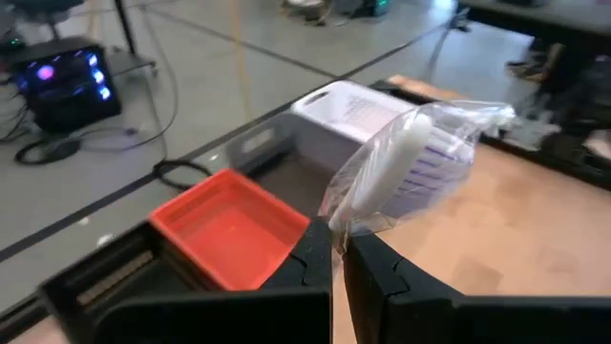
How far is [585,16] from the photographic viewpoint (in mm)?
796

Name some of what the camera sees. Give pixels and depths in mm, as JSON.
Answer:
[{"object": "wrapped toothbrush", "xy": [401, 158], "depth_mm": 78}]

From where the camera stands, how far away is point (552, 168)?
1.741ft

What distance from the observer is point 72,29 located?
8.965ft

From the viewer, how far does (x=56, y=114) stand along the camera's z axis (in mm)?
1983

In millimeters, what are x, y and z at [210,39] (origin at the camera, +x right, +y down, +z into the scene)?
(-1117, -1552, 3526)

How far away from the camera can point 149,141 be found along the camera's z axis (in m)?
1.990

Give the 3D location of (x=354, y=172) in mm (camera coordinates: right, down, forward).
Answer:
(14, -1, 92)

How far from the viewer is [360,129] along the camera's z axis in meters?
0.585

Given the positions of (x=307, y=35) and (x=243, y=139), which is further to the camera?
(x=307, y=35)

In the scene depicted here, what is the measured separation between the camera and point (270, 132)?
466 millimetres

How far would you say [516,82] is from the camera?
286.4 centimetres

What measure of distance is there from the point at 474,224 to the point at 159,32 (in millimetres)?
4186

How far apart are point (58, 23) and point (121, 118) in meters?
1.005

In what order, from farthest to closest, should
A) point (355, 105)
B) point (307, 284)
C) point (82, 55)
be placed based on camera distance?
1. point (82, 55)
2. point (355, 105)
3. point (307, 284)

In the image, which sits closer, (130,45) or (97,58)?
(97,58)

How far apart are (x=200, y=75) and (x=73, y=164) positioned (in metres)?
1.353

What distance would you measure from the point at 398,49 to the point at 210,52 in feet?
6.774
